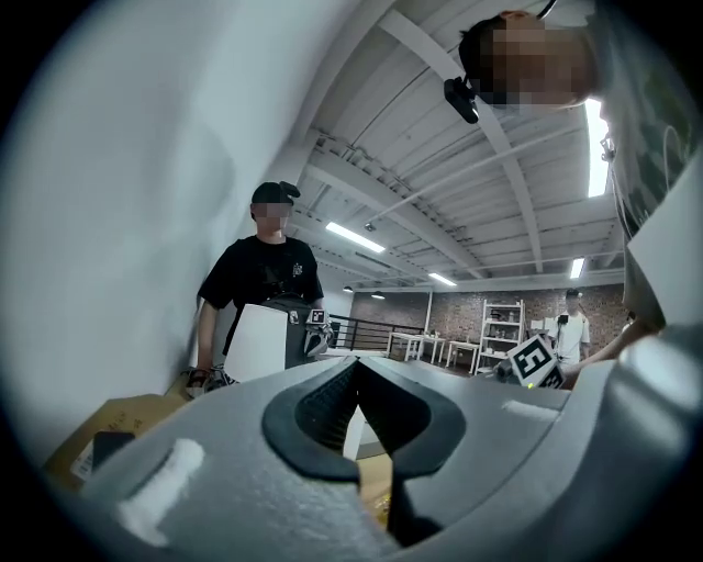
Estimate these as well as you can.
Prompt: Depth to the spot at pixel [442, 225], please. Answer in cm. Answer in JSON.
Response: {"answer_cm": 285.1}

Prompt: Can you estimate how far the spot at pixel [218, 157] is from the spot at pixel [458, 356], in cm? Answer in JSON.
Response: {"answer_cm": 583.2}

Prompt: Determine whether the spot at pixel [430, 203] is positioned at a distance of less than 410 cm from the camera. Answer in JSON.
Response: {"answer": true}

